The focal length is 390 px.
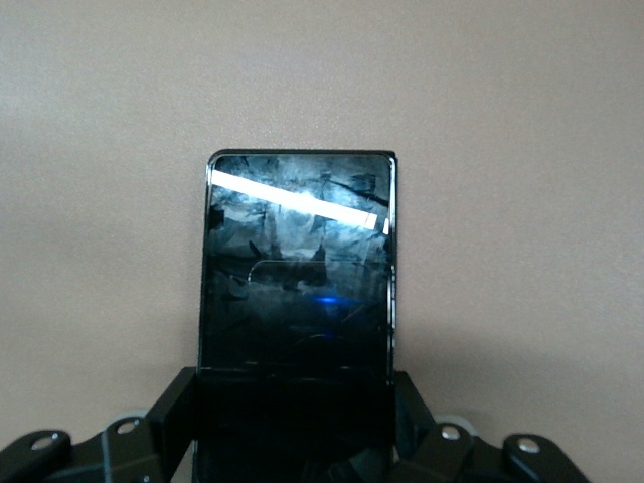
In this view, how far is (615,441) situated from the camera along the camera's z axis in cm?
14.5

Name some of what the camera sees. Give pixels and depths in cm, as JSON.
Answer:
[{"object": "long black phone", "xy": [297, 268], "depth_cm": 14.2}]

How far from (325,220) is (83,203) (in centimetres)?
9.9

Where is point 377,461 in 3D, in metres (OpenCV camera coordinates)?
(0.019, 0.077, 0.136)

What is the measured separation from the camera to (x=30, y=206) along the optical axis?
0.513 feet

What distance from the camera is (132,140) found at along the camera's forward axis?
0.515 ft

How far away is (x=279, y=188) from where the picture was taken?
0.475ft

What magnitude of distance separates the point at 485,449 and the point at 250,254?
9.7cm

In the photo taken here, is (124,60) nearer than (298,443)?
No

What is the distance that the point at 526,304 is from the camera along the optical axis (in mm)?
149

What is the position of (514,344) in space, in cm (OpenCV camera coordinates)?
(7.3, 3.9, 14.8)

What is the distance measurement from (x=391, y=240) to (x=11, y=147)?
6.23 inches

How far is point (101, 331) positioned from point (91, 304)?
0.012 meters

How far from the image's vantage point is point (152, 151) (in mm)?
156

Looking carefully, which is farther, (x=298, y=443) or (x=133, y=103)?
(x=133, y=103)

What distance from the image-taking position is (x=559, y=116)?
6.02 inches

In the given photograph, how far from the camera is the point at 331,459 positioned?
136mm
